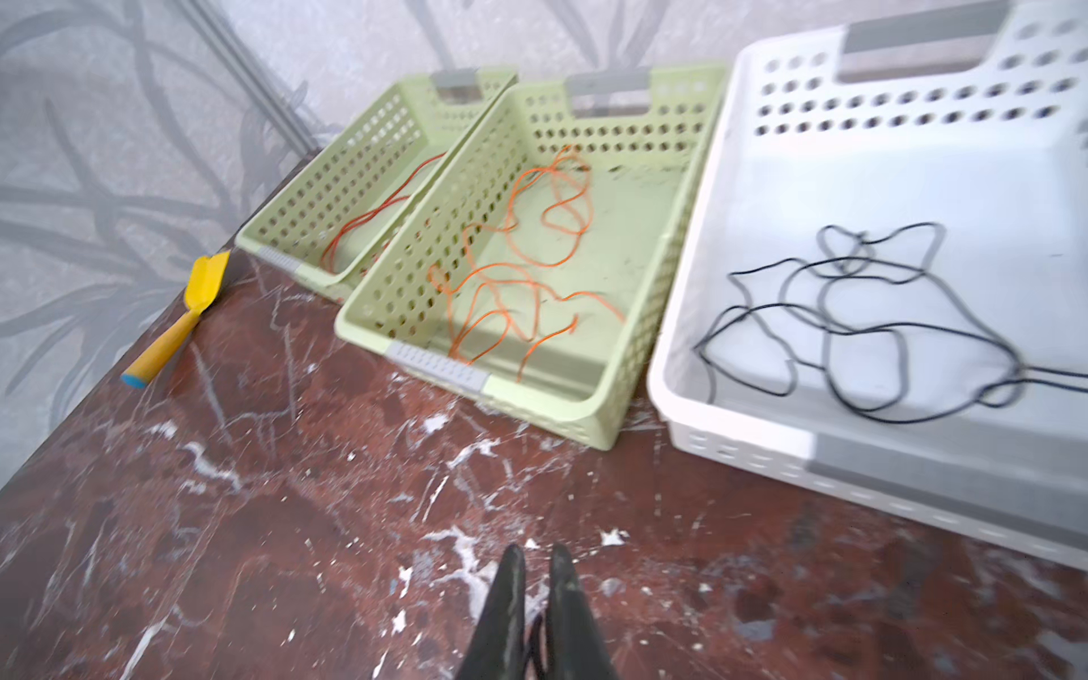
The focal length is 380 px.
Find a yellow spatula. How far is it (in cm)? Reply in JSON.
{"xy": [205, 279], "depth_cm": 53.9}
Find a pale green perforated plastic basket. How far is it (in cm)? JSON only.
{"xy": [644, 152], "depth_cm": 37.0}
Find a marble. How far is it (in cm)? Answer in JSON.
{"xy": [266, 518], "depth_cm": 31.5}
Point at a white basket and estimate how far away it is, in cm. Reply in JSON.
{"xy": [965, 485], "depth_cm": 12.7}
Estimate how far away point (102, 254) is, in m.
0.552
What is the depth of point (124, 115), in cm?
54.9
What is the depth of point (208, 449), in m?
0.380
